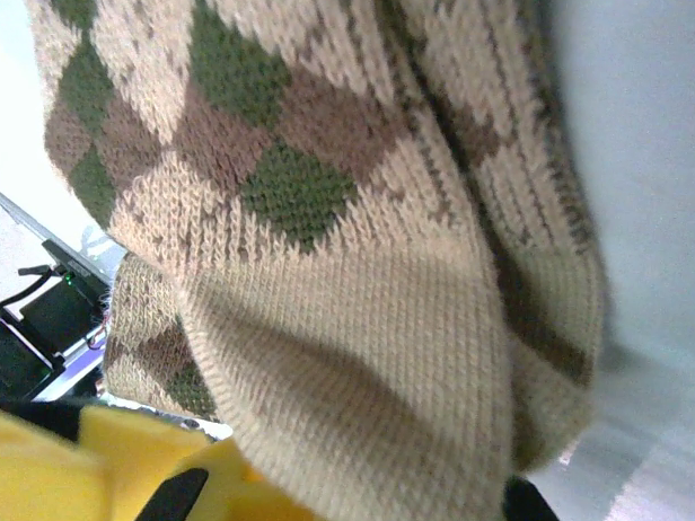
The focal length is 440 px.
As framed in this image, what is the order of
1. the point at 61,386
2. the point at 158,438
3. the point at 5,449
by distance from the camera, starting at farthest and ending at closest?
the point at 61,386 → the point at 158,438 → the point at 5,449

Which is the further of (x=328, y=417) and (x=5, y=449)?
(x=5, y=449)

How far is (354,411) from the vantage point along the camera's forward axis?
0.184 feet

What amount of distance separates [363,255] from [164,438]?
3.97 inches

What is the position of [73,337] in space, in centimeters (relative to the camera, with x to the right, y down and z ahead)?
(-27.0, 7.6, 43.1)

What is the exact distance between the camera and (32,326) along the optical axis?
41.0cm

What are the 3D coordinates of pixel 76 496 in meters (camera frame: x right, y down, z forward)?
(-0.056, 0.049, 0.089)

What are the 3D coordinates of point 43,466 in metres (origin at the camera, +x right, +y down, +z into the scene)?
(-0.061, 0.042, 0.088)

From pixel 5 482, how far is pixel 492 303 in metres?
0.097

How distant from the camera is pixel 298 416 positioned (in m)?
0.058

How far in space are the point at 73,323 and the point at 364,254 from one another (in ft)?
1.509

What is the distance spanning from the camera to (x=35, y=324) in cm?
41.1

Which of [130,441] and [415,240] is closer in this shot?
[415,240]

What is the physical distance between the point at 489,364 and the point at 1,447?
0.095 m

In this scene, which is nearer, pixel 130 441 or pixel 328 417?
pixel 328 417

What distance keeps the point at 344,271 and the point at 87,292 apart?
17.81 inches

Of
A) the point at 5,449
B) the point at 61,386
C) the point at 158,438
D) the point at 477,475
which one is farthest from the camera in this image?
the point at 61,386

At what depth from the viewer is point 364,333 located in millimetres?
61

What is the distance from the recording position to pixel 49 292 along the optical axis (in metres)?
0.427

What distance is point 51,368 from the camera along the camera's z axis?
0.412 metres

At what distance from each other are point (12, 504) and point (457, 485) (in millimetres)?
87

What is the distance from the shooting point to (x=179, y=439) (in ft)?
0.413

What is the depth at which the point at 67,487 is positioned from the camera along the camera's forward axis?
0.292 ft
